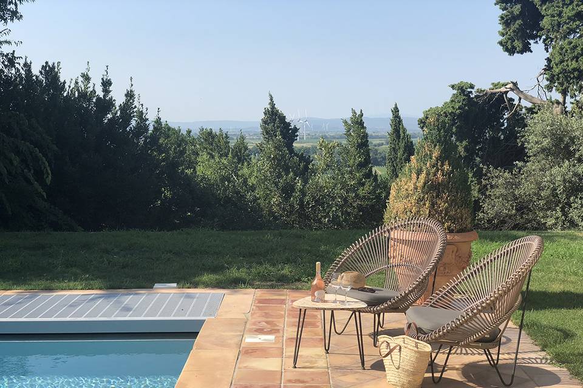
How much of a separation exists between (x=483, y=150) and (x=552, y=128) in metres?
5.42

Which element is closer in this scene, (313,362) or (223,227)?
(313,362)

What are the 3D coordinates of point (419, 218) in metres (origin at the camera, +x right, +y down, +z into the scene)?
(1.10, 0.21, 5.15)

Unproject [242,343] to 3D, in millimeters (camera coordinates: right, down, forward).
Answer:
(-369, 1117, 4484)

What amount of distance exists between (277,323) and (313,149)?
3633 centimetres

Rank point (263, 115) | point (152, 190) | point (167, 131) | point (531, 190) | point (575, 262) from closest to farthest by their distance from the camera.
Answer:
1. point (575, 262)
2. point (152, 190)
3. point (531, 190)
4. point (167, 131)
5. point (263, 115)

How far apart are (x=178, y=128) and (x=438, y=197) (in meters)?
29.8

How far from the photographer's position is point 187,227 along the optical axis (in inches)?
552

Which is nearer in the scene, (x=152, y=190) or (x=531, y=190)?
(x=152, y=190)

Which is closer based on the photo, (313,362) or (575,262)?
(313,362)

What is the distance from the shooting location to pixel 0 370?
4.59 meters

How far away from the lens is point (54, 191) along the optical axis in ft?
39.0

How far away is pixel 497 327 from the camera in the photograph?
369cm

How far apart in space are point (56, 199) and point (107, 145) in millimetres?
1702

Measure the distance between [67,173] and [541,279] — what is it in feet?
28.9

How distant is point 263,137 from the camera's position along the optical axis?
1438 inches

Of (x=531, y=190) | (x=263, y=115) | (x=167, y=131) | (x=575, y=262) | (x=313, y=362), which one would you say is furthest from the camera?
(x=263, y=115)

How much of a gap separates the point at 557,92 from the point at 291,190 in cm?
993

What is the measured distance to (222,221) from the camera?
14.3 m

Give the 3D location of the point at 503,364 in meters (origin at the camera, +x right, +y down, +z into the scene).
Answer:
(1.46, 1.17, 4.12)

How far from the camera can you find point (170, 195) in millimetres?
13867

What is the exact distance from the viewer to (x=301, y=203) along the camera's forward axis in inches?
615

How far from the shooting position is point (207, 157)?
37.7 m
